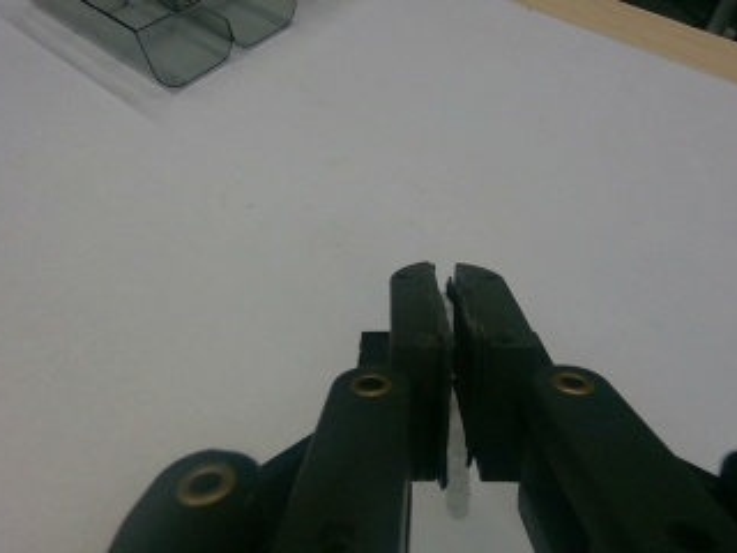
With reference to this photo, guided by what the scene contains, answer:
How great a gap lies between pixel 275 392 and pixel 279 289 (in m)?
0.051

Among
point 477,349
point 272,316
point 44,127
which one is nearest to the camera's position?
point 477,349

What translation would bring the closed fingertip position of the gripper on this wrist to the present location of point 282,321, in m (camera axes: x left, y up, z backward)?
(0.054, -0.014, -0.116)

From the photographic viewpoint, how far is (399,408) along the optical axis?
6.7 cm

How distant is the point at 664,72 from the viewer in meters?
0.319

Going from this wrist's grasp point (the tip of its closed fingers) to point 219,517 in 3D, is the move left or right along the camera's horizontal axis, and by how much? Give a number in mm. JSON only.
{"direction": "left", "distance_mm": 32}

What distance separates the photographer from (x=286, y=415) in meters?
0.202

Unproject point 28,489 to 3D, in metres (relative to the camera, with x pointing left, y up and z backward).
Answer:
(0.126, -0.079, -0.193)

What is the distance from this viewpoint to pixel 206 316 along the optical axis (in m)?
0.231

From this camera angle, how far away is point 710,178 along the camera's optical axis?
10.35 inches

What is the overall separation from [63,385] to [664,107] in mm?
356

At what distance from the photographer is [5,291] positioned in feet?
0.811

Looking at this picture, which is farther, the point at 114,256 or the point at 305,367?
the point at 114,256

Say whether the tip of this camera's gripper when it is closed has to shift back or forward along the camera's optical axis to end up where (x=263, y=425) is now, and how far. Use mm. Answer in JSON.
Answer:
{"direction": "forward", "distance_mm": 89}

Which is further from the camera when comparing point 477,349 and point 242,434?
point 242,434

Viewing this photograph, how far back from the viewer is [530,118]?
0.979 feet

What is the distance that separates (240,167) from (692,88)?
0.944 ft

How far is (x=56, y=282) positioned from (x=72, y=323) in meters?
0.028

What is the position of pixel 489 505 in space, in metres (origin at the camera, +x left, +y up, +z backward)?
(-0.044, -0.083, -0.178)

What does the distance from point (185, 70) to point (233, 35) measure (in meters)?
0.042

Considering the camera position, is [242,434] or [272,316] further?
[272,316]

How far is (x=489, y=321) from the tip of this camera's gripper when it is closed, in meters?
0.030

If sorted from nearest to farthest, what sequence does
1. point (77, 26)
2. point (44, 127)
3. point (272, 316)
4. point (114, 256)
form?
point (272, 316) → point (114, 256) → point (44, 127) → point (77, 26)

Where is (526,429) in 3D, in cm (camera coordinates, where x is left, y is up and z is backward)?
(-2.4, -2.3, -7.3)

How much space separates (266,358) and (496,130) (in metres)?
0.188

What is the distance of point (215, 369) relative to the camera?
216 mm

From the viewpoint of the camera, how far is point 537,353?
0.075m
